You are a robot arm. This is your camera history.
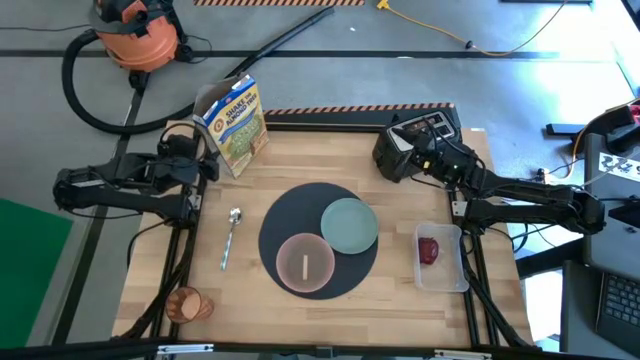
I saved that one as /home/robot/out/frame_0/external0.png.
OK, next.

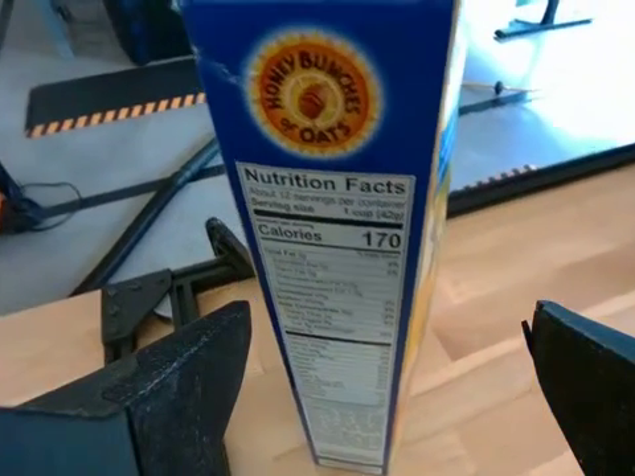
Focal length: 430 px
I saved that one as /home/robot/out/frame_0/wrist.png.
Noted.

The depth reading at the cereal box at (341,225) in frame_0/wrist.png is 0.114 meters.
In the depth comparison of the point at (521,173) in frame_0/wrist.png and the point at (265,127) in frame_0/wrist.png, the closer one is the point at (265,127) in frame_0/wrist.png.
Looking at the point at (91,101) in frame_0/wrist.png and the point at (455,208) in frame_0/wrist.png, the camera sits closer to the point at (455,208) in frame_0/wrist.png.
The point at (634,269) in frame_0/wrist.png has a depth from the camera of 0.398 meters.
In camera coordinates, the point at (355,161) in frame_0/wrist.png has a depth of 0.098 meters.
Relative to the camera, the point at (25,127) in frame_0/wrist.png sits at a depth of 2.141 meters.
